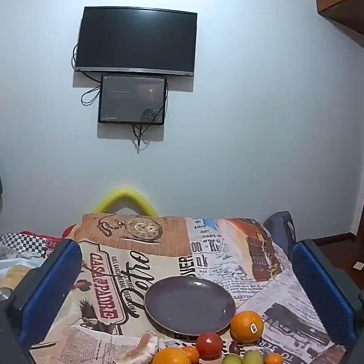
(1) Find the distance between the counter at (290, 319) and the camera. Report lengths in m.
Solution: 0.463 meters
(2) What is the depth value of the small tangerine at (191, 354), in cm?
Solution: 34.7 centimeters
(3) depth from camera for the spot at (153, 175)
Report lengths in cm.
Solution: 158.4 centimeters
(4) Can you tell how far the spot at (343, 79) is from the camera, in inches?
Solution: 66.8 inches
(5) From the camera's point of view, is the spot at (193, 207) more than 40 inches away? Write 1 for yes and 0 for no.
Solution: 1
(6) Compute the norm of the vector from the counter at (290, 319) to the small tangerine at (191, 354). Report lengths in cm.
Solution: 25.1 centimeters
